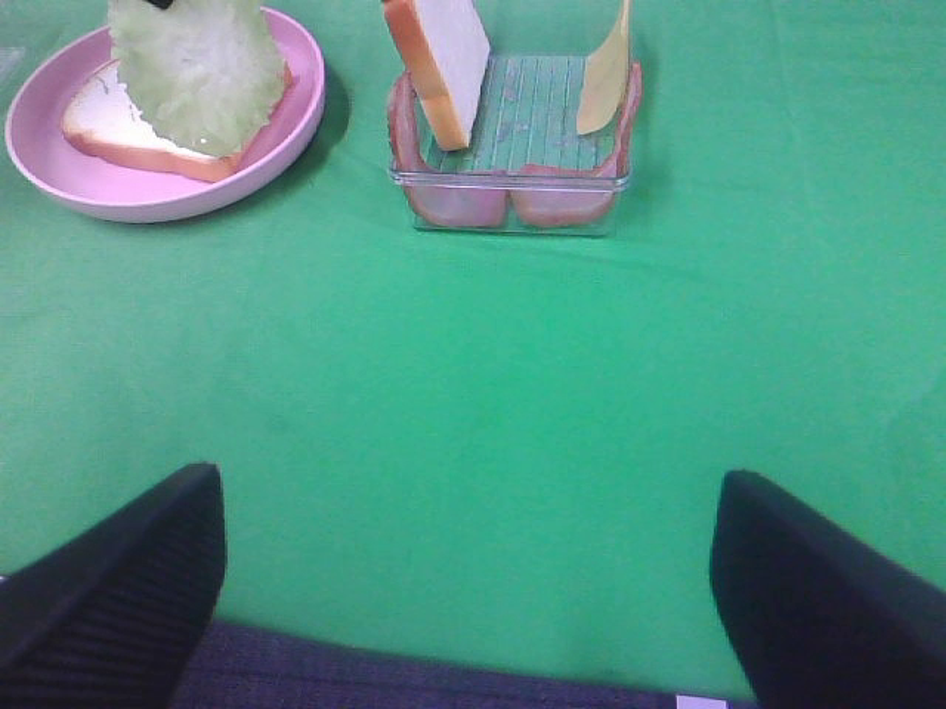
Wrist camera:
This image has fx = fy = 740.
Question: How distant is the plate at (96, 188) from the gripper fingertips?
Answer: 17.5 inches.

